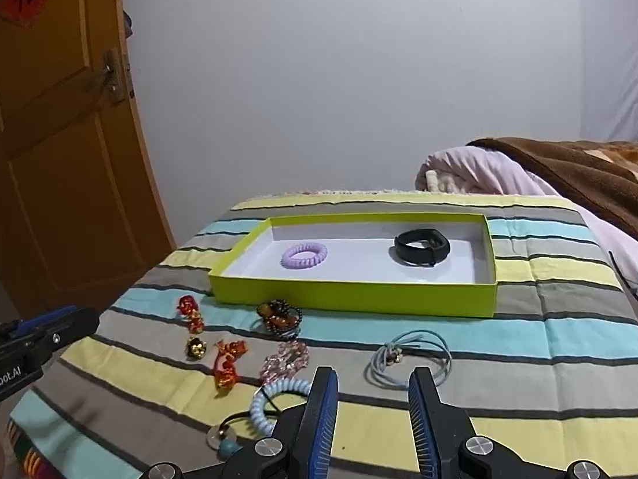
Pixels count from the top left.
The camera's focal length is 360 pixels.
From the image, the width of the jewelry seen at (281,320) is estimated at 4 centimetres.
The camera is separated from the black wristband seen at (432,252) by 36 centimetres.
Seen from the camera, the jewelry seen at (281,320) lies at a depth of 31 centimetres.
